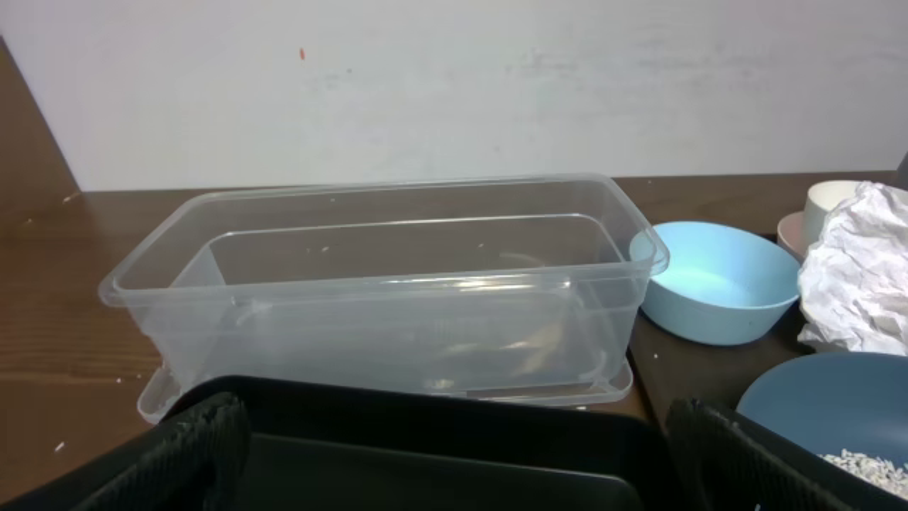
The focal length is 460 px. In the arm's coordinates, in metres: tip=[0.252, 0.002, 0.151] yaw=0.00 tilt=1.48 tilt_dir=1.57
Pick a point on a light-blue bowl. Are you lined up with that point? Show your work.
Light-blue bowl: at (724, 293)
Going straight down, the gripper lands: below the picture
Offset right in the picture: about 0.219 m
Offset up in the picture: about 0.247 m
Picture right, in the arm's axes = (cos(yaw), sin(yaw)) = (cos(0.00), sin(0.00)) = (1.000, 0.000)
Picture up, in the arm's axes = (-sin(yaw), cos(yaw)) = (0.000, 1.000)
Move = offset right * picture right + offset up * picture up = 0.219 * (1.000, 0.000) + 0.247 * (0.000, 1.000) = (0.219, 0.247) m
Goal = tip + move = (0.252, 0.002) + (0.219, 0.247) = (0.471, 0.249) m
Length of the move = sqrt(0.219^2 + 0.247^2) = 0.330 m
Lined up (within 0.02 m)? 0.330 >= 0.02, so no
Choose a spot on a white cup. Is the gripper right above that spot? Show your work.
White cup: at (827, 192)
Going straight down, the gripper lands: below the picture
Offset right in the picture: about 0.283 m
Offset up in the picture: about 0.262 m
Picture right, in the arm's axes = (cos(yaw), sin(yaw)) = (cos(0.00), sin(0.00)) = (1.000, 0.000)
Picture up, in the arm's axes = (-sin(yaw), cos(yaw)) = (0.000, 1.000)
Move = offset right * picture right + offset up * picture up = 0.283 * (1.000, 0.000) + 0.262 * (0.000, 1.000) = (0.283, 0.262) m
Goal = tip + move = (0.252, 0.002) + (0.283, 0.262) = (0.535, 0.264) m
Length of the move = sqrt(0.283^2 + 0.262^2) = 0.386 m
Lined up (within 0.02 m)? 0.386 >= 0.02, so no
